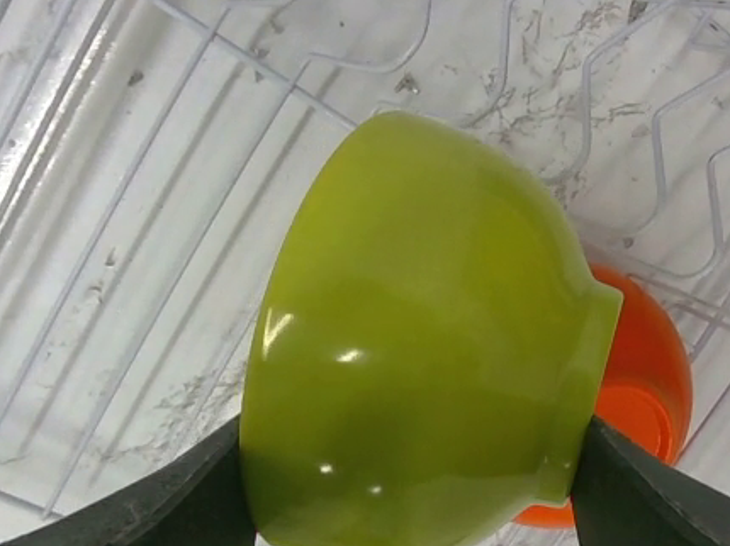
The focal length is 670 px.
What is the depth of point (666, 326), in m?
0.25
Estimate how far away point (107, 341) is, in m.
0.27
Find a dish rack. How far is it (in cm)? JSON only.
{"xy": [119, 104], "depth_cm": 24.7}
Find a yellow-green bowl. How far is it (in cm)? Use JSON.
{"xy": [433, 334], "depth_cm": 11.4}
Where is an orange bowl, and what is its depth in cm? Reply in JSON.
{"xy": [644, 397], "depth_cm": 22.6}
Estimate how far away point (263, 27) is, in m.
0.25
